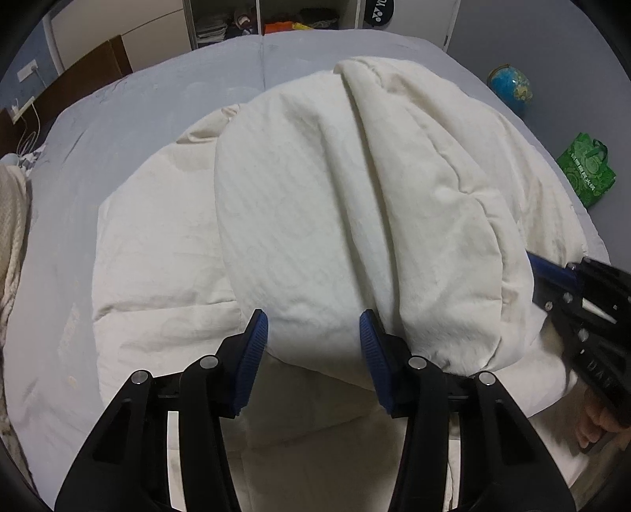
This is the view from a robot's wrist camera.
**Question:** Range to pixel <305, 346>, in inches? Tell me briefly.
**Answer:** The distance between the lens and pixel <305, 346> is 4.7 inches.

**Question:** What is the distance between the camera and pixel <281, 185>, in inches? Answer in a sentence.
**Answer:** Seen from the camera, pixel <281, 185> lies at a depth of 5.1 inches.

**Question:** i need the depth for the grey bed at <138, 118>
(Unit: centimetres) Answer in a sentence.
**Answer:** The grey bed at <138, 118> lies at roughly 31.9 centimetres from the camera.

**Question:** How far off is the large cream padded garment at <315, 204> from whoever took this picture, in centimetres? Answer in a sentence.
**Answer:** From where the picture was taken, the large cream padded garment at <315, 204> is about 12.3 centimetres away.

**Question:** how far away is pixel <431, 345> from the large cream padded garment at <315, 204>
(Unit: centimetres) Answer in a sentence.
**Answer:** The segment joining the large cream padded garment at <315, 204> and pixel <431, 345> has a length of 8.7 centimetres.

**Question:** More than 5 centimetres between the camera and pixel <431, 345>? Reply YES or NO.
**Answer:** YES

